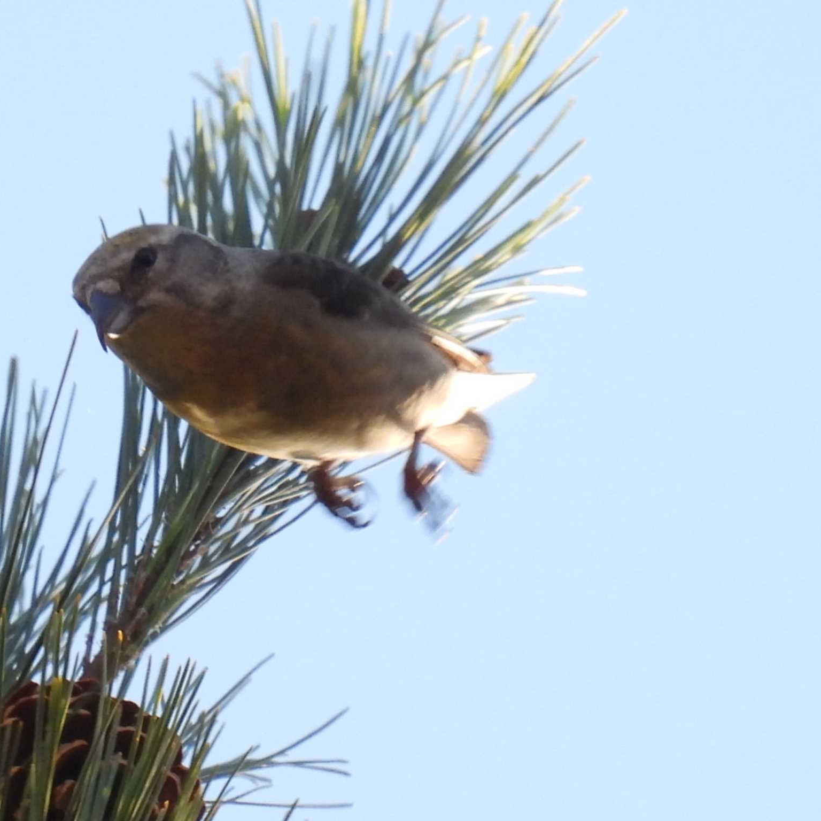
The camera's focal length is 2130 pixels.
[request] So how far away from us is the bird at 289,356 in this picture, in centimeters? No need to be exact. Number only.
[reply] 60
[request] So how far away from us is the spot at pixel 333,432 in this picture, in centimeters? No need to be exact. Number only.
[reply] 59
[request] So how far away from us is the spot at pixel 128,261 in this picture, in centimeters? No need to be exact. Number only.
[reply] 60
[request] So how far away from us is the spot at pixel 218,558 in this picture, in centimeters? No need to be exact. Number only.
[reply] 54
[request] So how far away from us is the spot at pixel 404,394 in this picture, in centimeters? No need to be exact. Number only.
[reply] 63
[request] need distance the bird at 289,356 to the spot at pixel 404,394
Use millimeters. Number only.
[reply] 44
